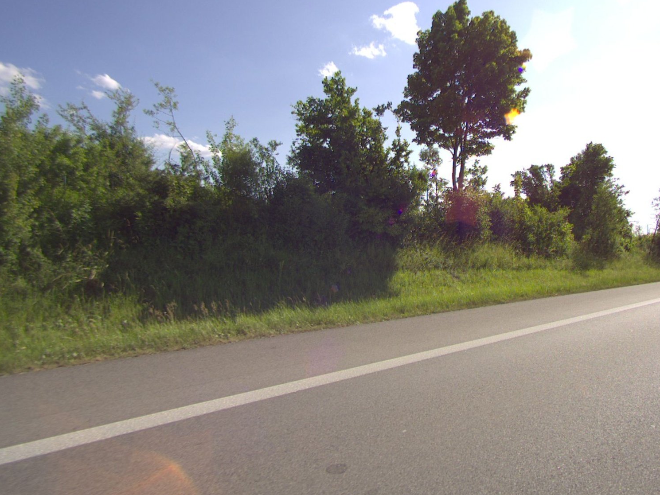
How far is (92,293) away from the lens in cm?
929

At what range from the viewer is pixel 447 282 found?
1525 cm

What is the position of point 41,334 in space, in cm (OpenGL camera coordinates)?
(-454, -132, -730)

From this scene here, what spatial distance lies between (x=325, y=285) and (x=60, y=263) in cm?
608

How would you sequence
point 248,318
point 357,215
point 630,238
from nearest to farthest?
point 248,318 → point 357,215 → point 630,238

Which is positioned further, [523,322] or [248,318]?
[523,322]

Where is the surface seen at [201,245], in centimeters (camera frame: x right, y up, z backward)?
(-336, 4, -1182)

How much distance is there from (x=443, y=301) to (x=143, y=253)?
7.52m

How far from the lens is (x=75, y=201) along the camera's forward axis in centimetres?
1121

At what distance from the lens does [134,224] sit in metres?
10.7

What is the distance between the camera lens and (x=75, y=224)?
33.5 ft

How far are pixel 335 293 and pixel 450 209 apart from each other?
9.23 m

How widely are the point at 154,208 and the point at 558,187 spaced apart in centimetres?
2937

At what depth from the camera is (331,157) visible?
62.1 feet

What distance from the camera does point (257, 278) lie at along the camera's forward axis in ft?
37.2

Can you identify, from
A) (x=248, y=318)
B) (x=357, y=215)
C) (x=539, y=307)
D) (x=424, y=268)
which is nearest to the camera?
(x=248, y=318)

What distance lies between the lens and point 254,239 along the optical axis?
12.5 m

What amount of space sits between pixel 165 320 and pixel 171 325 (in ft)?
4.89

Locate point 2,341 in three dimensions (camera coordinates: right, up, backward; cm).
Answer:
(-521, -144, -743)

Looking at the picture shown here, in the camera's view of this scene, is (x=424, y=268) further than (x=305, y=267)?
Yes

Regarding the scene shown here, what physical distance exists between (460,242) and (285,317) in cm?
1284

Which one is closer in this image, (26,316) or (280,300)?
(26,316)

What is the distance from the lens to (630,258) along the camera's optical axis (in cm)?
3002
